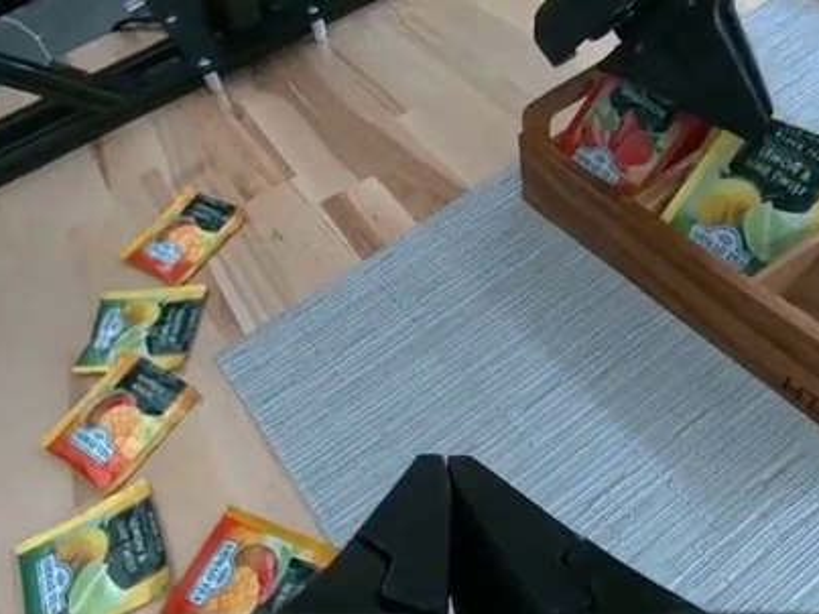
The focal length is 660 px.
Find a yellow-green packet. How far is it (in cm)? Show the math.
Position in the image: (92, 562)
Opposite edges: (24, 605), (162, 530)
Apparent size = √((162 - 24)² + (605 - 530)²) = 157 px
True size ≈ 7.8 cm
Depth = focal length · true size / apparent size = 660 · 7.8 / 157 = 32.8 cm
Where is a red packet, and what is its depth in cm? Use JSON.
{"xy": [631, 135], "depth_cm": 35.7}
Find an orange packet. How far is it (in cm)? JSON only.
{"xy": [202, 220], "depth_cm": 47.6}
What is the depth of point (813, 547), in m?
0.271
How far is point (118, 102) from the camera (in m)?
0.571
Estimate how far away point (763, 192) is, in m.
0.318
